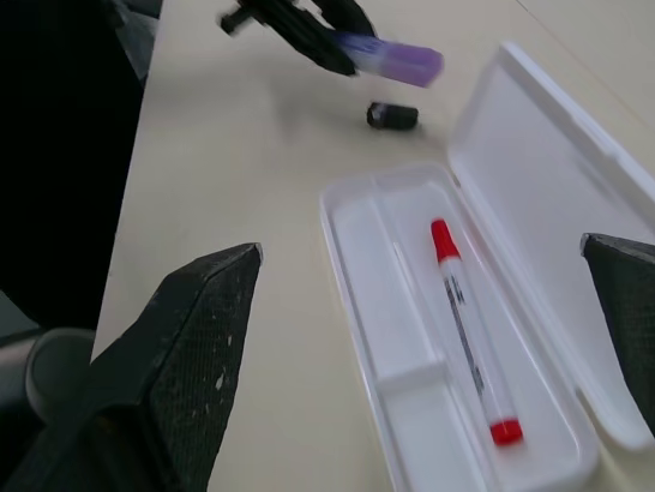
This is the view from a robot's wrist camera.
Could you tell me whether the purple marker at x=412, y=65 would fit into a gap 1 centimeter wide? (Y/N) N
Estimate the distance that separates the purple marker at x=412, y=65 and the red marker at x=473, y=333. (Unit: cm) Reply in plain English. Straight line: 15.7 centimeters.
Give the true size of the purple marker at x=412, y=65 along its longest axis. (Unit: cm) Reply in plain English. Best guess, 6.3 centimeters.
